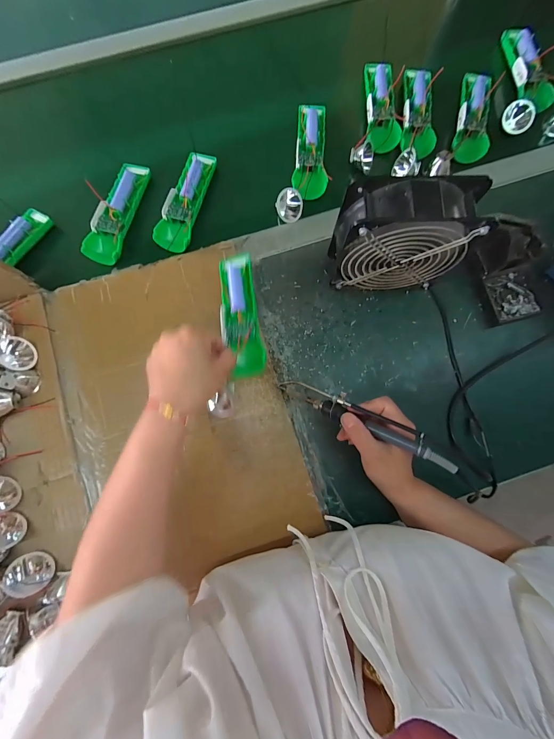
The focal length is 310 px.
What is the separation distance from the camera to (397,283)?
1.353 feet

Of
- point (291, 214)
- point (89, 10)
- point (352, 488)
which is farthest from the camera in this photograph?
point (89, 10)

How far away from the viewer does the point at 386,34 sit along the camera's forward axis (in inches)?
22.42

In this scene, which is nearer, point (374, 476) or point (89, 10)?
point (374, 476)

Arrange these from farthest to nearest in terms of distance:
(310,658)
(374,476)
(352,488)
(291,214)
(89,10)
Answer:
1. (89,10)
2. (291,214)
3. (352,488)
4. (374,476)
5. (310,658)

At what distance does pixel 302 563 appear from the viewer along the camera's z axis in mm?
283

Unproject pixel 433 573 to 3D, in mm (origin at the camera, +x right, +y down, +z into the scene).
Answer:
(127, 165, 247)

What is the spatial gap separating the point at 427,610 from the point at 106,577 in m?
0.242

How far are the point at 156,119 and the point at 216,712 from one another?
3.125ft

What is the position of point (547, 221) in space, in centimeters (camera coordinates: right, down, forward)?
(36.6, -20.0, 41.3)

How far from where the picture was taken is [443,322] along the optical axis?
42.0cm

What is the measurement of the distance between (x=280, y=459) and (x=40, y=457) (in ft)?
0.957

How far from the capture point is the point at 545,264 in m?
0.396

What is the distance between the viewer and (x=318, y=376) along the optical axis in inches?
16.26

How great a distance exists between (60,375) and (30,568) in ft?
0.707

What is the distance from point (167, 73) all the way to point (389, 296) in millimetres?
684

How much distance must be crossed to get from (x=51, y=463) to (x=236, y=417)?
22.8cm

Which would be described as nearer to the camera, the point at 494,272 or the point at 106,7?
the point at 494,272

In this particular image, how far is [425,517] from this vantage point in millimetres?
327

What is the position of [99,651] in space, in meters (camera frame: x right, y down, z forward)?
(-0.119, 0.189, 0.204)

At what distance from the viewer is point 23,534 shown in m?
0.345

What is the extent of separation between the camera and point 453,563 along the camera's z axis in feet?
0.844

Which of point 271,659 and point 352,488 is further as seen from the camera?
point 352,488
